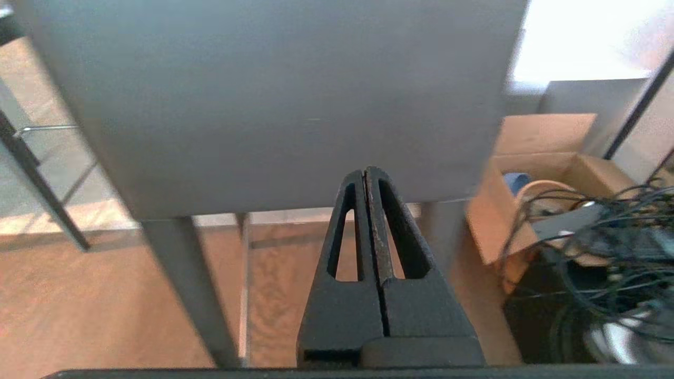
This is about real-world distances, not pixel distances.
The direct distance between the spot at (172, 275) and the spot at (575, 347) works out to 64 centimetres.
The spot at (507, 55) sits 27 centimetres from the camera.
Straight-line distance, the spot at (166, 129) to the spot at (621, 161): 112 centimetres.
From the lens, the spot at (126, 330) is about 80 centimetres away.
